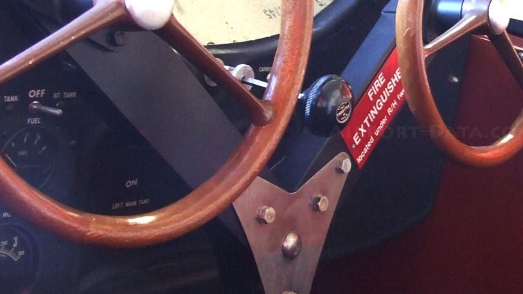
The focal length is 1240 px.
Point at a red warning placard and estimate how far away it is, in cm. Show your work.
Pixel: (375, 110)
Endpoints: (354, 161), (396, 50)
Size in pixels = √((396 - 354)² + (161 - 50)²) = 119 px
Real size ≈ 10.0 cm
Distance from the camera = focal length × real size / size in pixels = 1240 × 10.0 / 119 = 104.2 cm
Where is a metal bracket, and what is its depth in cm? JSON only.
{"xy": [292, 243], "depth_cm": 96.9}
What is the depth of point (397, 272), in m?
1.290
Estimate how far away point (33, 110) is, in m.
0.923
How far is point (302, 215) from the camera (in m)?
0.977
